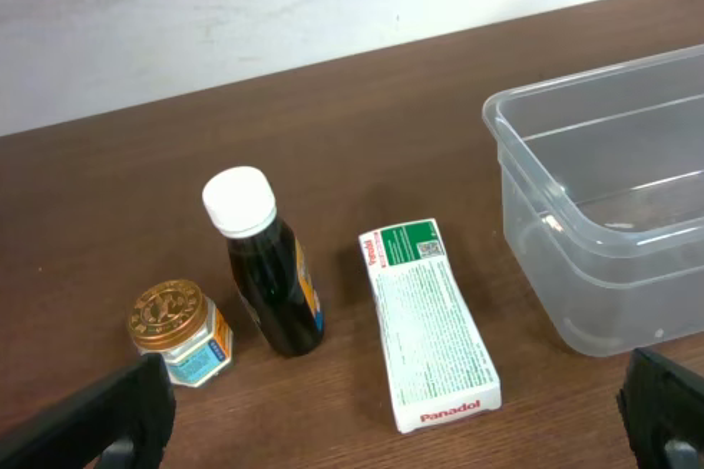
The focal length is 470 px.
The container @ <681, 188> vs. the bottle @ <264, 247> — which is nearer the gripper?
The bottle
How far to the side of the end effector does the printed label @ <308, 291> lie? Answer in centimetres.
Left by 5.0 centimetres
What distance along the pointing axis separates the jaws from the printed label @ <308, 291>? Answer in centimetres.
14.0 centimetres
